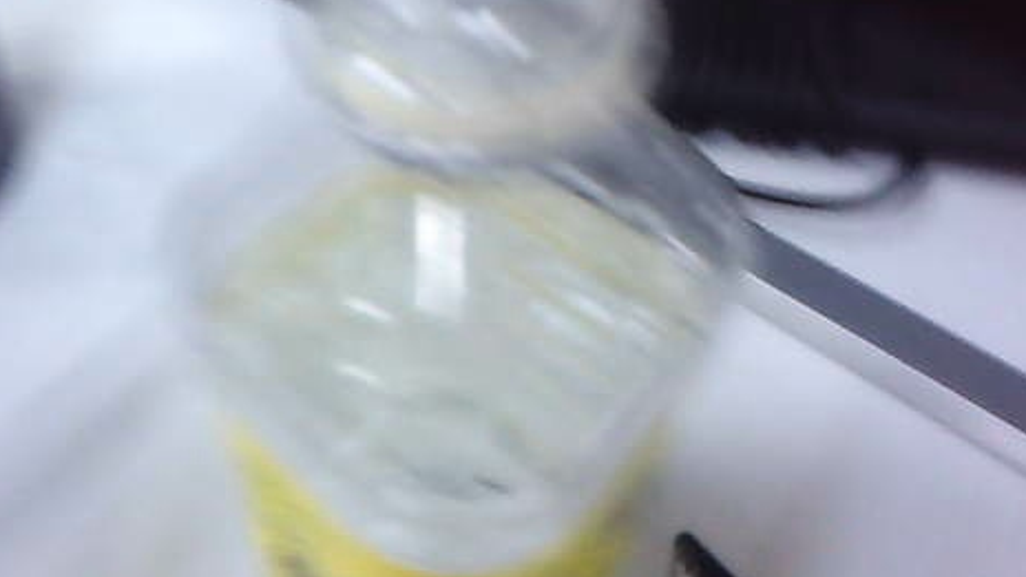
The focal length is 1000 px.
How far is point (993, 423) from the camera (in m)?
0.233
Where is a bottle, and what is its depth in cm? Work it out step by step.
Position in the image: (463, 286)
Endpoints: (254, 181), (705, 333)
Size in the image = √((705 - 254)² + (333 - 181)²) = 476 px
Physical size ≈ 13.1 cm
Distance from the camera = focal length · physical size / size in the image = 1000 · 13.1 / 476 = 27.5 cm
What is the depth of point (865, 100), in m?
0.272
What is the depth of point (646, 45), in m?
0.290
